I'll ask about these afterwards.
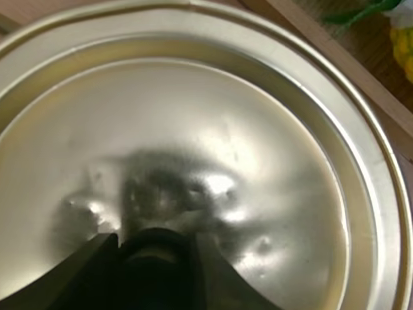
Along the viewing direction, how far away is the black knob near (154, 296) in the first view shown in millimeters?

110 mm

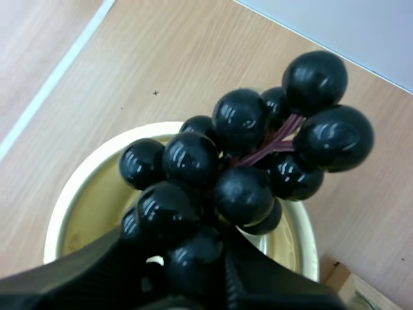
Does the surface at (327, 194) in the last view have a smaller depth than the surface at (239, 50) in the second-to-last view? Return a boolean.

false

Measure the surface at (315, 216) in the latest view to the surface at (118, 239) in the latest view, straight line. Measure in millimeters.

166 mm

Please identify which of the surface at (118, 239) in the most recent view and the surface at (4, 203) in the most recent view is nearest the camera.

the surface at (118, 239) in the most recent view

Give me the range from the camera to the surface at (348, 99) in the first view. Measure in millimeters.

126 mm

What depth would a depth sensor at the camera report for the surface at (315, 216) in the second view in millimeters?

204 mm

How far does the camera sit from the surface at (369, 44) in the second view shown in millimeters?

213 mm

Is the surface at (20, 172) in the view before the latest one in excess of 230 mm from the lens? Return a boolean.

false

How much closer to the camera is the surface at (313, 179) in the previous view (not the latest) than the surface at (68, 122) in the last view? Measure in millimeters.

117 mm

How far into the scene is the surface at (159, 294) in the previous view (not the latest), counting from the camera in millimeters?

110 mm

